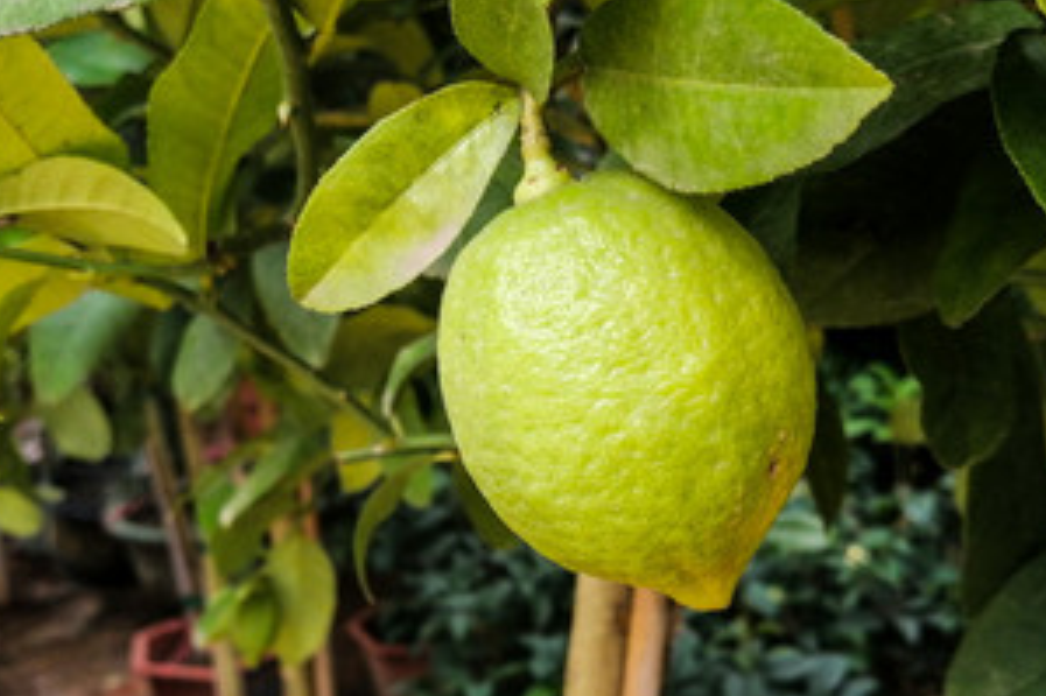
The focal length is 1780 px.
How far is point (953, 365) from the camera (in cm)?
48.9
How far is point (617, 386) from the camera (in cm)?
35.3
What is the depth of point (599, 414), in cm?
35.3
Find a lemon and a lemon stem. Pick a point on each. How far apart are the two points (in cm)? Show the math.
Lemon: pixel (627, 382), depth ~ 35.2 cm
Lemon stem: pixel (536, 155), depth ~ 38.0 cm
Difference in the image plane ~ 5.2 cm
Depth difference = 38.0 - 35.2 = 2.8 cm
Straight-line distance = sqrt(difference in the image plane**2 + depth difference**2) = sqrt(5.2**2 + 2.8**2) = 5.9 cm
